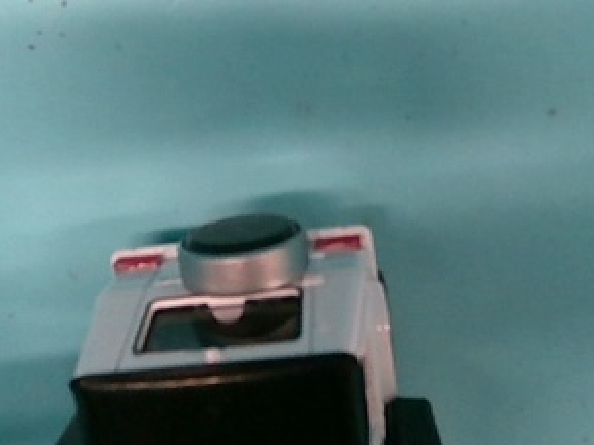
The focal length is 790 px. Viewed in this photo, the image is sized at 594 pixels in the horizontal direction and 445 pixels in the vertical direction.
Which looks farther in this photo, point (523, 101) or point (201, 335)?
point (523, 101)

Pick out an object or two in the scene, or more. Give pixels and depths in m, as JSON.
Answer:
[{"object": "white jeep toy", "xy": [233, 364], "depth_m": 0.121}]

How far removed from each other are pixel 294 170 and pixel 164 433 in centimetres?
6.4

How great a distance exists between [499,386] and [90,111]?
0.11 m

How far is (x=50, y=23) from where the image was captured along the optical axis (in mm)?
154

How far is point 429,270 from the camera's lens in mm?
176

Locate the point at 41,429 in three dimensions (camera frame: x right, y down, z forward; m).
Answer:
(-0.057, 0.046, 0.184)

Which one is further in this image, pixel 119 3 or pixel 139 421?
pixel 119 3

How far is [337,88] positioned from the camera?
161mm

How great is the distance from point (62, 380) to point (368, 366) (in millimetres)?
83

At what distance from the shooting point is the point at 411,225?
0.17 meters

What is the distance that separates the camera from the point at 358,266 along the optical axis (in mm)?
141

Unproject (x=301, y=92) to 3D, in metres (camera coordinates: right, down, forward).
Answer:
(0.001, -0.027, 0.161)

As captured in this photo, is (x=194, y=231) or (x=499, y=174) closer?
(x=194, y=231)

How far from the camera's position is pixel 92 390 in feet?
0.40

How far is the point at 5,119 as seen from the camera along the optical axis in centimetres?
16.0

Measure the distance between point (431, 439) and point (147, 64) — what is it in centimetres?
8.9

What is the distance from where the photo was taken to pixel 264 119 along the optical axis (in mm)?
163
